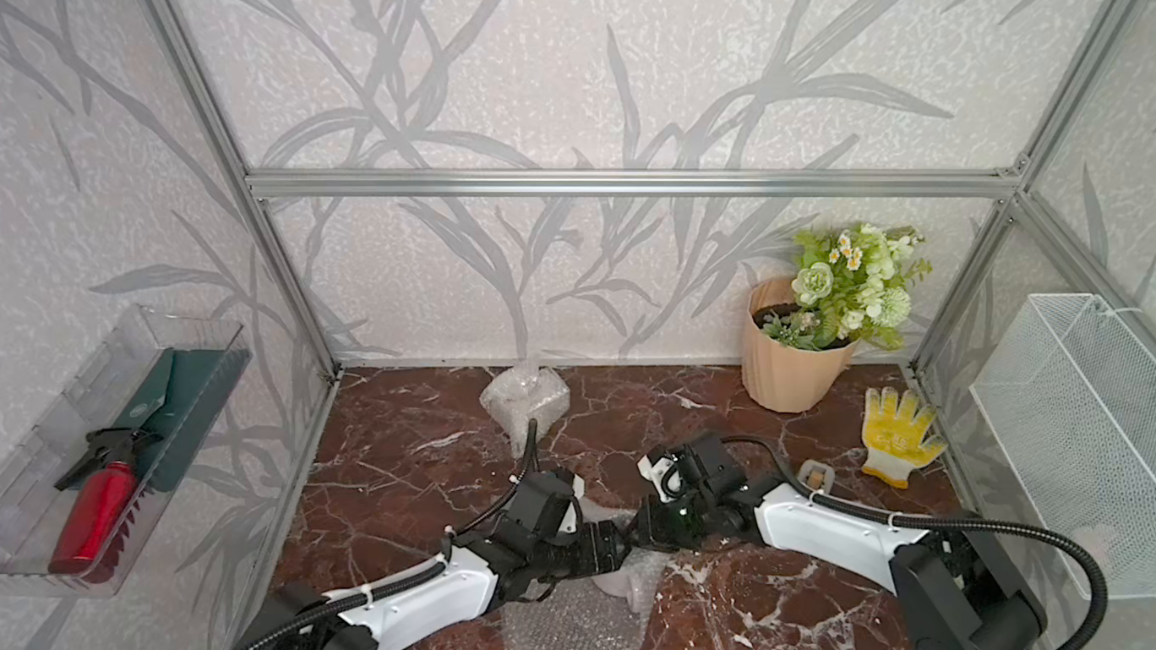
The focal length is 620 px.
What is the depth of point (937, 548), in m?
0.53
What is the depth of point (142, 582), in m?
0.78
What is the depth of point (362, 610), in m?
0.49
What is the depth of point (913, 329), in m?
1.21
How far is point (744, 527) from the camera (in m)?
0.69
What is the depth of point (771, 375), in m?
1.07
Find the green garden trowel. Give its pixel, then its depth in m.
(182, 396), 0.740 m
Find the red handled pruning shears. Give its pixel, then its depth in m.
(101, 483), 0.621 m
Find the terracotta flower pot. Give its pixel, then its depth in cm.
(769, 363), 105.1 cm
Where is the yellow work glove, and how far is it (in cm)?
(893, 436), 111.4 cm
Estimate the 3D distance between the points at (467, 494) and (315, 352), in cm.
42.9
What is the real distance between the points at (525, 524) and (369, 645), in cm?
26.1
